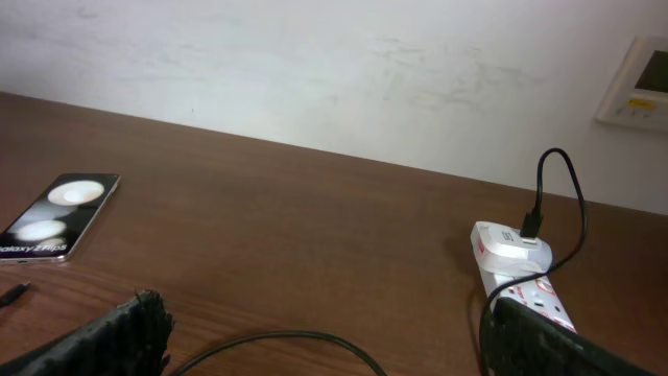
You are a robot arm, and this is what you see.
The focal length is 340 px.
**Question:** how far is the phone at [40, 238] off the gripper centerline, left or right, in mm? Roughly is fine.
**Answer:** Left 291 millimetres

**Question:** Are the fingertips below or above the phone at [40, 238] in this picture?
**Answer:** Below

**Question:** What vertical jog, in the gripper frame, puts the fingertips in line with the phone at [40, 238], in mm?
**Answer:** Down 114 millimetres

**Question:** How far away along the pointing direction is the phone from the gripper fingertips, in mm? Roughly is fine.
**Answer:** 208 millimetres

